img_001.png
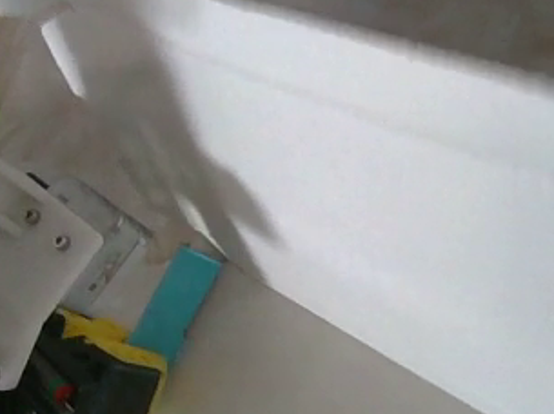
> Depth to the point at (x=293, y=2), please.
402 mm.
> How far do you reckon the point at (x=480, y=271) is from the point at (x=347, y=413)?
136 mm.
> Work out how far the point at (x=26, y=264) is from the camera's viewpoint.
252 mm.
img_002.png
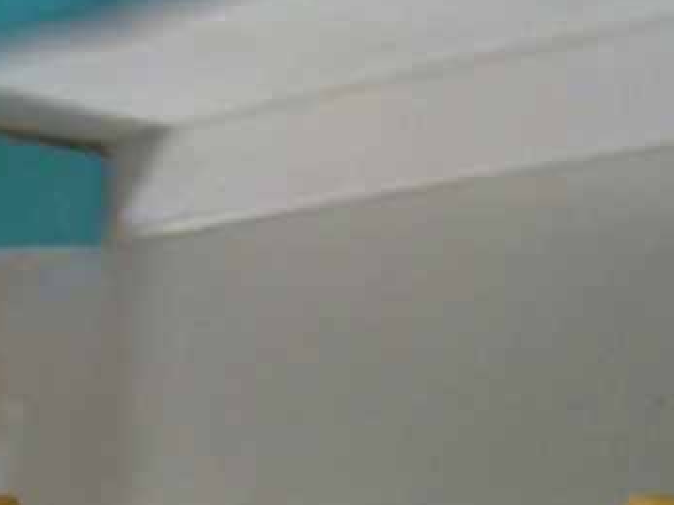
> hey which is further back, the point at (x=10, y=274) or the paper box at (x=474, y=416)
The point at (x=10, y=274).
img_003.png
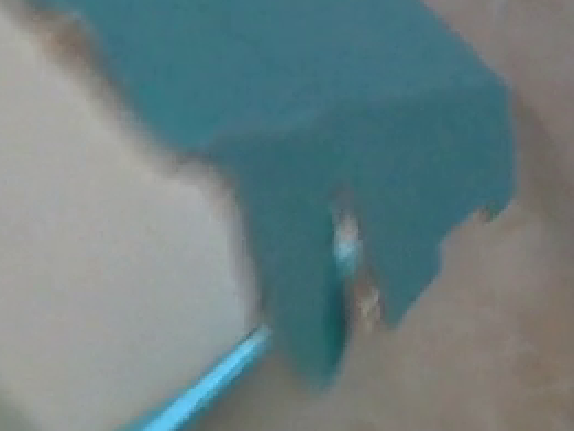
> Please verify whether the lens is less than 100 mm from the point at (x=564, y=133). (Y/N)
N.
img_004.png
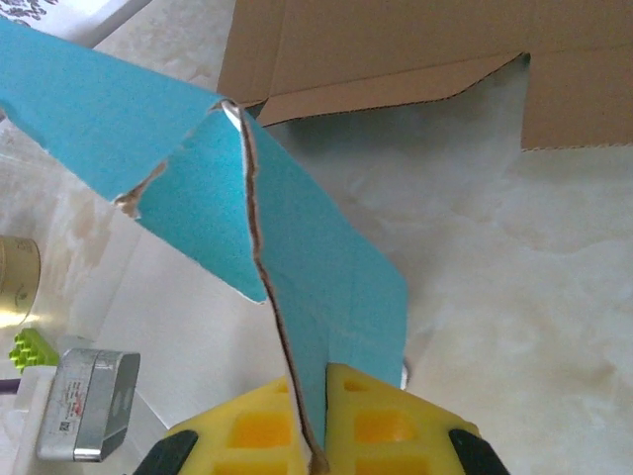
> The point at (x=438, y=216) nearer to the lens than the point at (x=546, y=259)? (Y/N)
N.
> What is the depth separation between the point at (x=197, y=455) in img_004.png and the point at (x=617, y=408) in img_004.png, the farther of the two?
78 mm.
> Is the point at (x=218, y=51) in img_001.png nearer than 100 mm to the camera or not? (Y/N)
N.
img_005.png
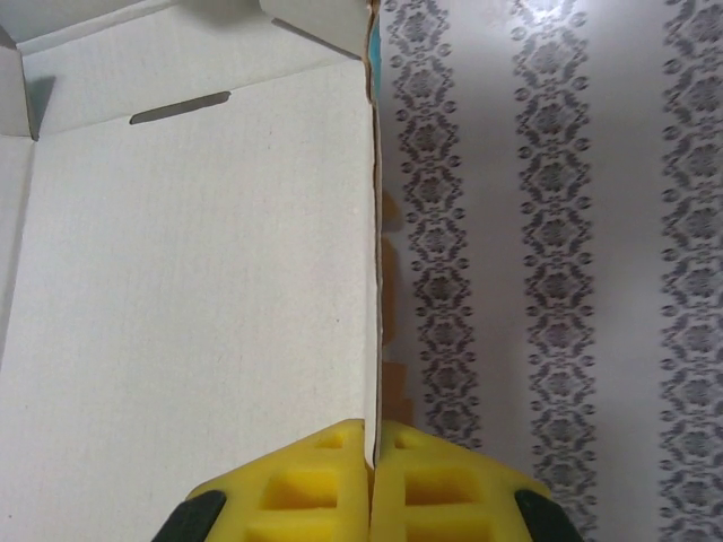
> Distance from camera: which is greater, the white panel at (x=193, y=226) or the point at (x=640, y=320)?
The point at (x=640, y=320).
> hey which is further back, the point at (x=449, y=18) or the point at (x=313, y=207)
The point at (x=449, y=18).
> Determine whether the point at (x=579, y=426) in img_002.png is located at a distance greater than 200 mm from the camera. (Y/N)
N.
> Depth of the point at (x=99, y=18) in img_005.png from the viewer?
143 mm.
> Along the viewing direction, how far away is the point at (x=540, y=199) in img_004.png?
160 mm.
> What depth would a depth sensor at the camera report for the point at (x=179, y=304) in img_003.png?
203 mm.
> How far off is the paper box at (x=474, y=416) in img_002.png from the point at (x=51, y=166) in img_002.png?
125 mm.
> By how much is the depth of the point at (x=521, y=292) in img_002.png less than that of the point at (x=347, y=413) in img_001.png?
135 mm.
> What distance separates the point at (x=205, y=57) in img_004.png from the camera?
303 mm.
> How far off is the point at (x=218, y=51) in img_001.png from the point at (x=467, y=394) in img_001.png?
163 mm.
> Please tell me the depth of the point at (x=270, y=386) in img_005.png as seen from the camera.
106 mm.
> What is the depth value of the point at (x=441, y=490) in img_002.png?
162 mm.
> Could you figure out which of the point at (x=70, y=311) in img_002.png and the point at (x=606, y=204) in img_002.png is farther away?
The point at (x=70, y=311) in img_002.png.
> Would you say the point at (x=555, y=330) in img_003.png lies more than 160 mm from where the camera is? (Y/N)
Y.
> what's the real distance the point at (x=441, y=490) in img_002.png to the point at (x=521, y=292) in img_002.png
46 mm.
